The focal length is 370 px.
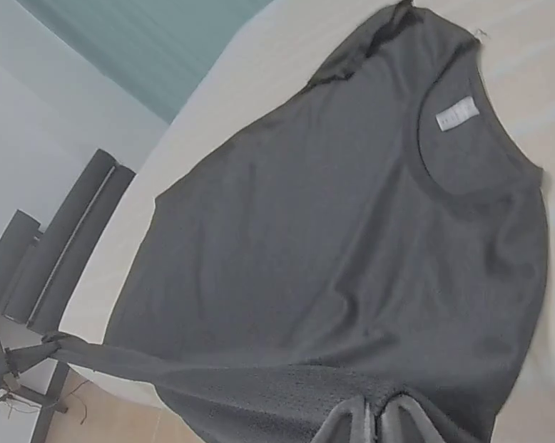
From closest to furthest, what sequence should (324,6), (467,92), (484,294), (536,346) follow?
(536,346)
(484,294)
(467,92)
(324,6)

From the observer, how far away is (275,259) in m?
0.321

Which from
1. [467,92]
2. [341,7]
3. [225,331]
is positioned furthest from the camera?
[341,7]

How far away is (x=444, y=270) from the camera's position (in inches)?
7.53

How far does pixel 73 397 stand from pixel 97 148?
1.587 m

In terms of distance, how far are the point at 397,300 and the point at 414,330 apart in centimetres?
2.2

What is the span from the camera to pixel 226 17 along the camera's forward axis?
192.6cm

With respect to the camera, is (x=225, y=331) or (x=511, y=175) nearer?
(x=511, y=175)

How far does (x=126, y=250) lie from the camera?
0.757 m

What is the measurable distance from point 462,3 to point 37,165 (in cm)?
262.5

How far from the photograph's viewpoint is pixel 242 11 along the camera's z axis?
1863 mm

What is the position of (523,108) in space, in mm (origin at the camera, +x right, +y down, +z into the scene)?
(163, -77, 205)

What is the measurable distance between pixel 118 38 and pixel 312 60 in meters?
2.240

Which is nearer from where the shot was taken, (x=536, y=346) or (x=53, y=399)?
(x=536, y=346)

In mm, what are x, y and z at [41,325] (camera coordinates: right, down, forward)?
(-1398, 596, 2020)

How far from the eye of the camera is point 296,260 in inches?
11.65

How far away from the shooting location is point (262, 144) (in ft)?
1.590

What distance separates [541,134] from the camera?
0.184m

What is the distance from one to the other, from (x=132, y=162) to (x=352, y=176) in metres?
2.650

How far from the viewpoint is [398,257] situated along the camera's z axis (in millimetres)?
216

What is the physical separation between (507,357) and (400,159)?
0.167 meters

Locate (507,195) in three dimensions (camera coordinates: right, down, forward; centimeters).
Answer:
(12.8, -1.4, 18.1)

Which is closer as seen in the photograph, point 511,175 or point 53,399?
point 511,175
